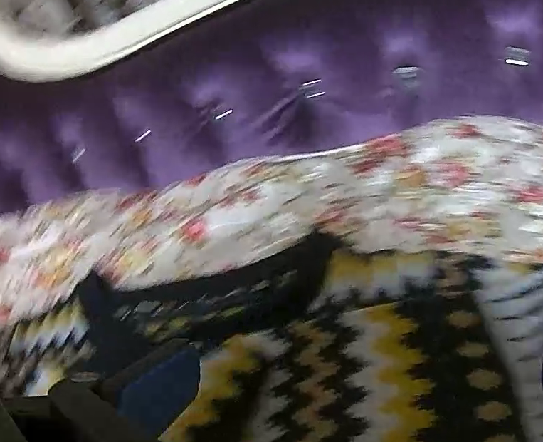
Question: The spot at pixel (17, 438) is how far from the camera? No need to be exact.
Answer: 7 centimeters

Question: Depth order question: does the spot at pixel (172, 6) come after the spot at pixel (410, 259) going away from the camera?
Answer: yep

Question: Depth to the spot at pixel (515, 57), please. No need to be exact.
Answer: 38 centimeters

